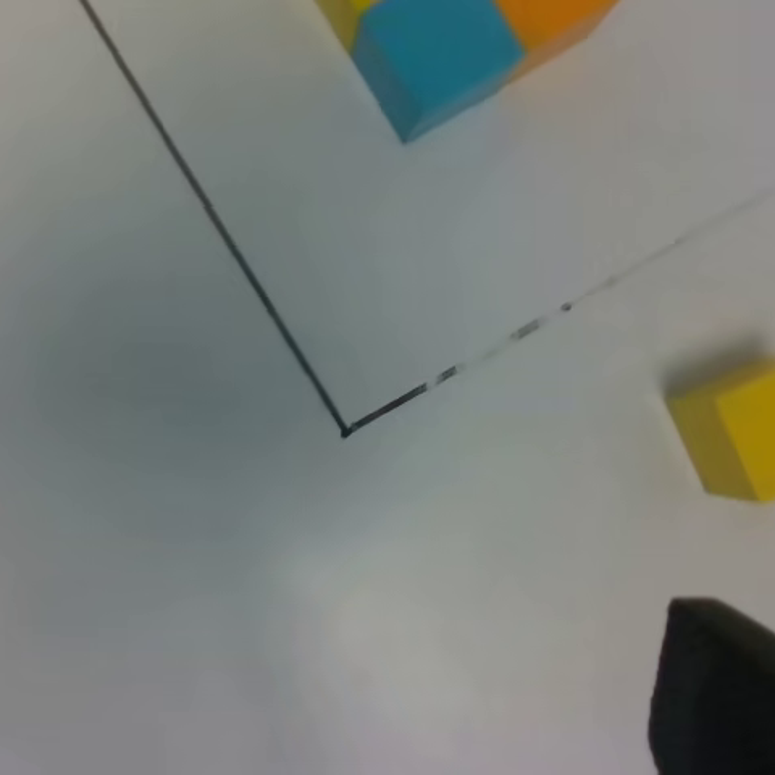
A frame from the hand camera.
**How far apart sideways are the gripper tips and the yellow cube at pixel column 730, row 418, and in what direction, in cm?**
Right: 15.3 cm

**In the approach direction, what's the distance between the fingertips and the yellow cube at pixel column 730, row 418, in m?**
0.204 m

